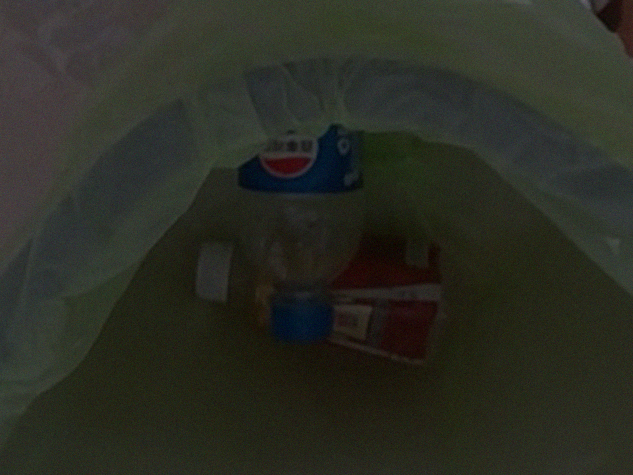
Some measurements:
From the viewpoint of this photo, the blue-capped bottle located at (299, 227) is 415 mm away.
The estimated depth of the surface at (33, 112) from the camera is 483 mm.
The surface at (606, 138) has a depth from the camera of 166 mm.
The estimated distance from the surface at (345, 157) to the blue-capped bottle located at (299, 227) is 37 mm.
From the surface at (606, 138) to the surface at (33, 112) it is 371 mm.
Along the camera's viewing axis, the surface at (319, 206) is 411 mm out.
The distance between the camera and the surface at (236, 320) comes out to 488 mm.
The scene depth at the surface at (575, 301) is 420 mm.
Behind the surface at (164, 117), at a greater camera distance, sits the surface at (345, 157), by 249 mm.
